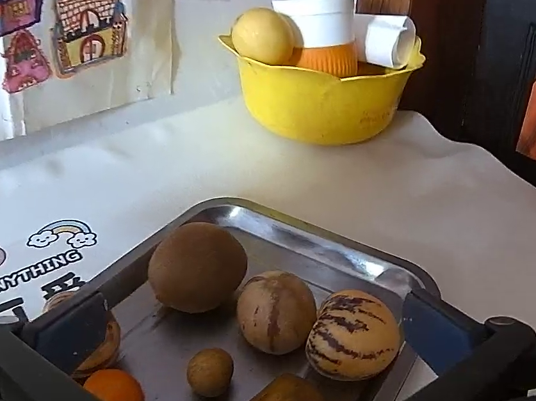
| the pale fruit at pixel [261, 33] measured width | 5.8 cm |
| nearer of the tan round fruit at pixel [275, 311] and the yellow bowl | the tan round fruit |
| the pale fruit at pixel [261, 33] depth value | 42.7 cm |
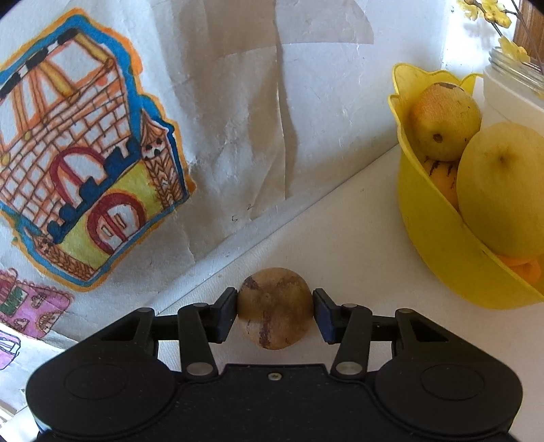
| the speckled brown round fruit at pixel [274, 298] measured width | 4.0 cm |
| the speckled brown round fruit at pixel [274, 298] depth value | 12.6 cm |
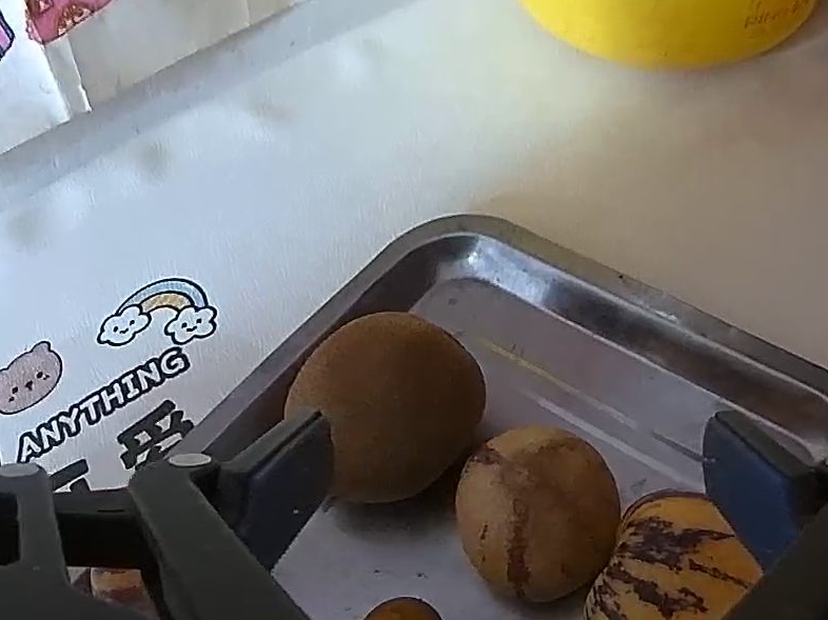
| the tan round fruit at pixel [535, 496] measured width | 4.7 cm |
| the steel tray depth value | 28.8 cm |
